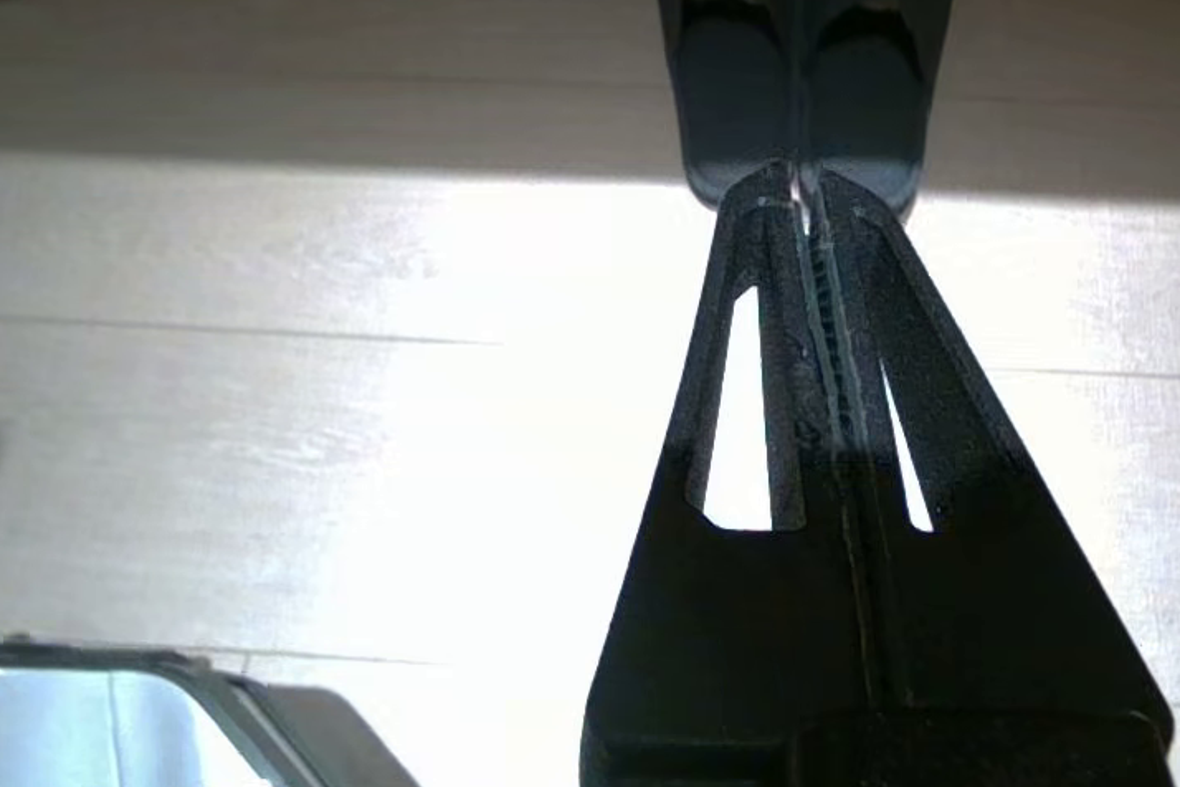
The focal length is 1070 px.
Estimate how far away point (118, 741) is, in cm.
38.8
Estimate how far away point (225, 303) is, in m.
0.709
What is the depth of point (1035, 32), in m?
0.779
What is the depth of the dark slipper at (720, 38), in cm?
77.0
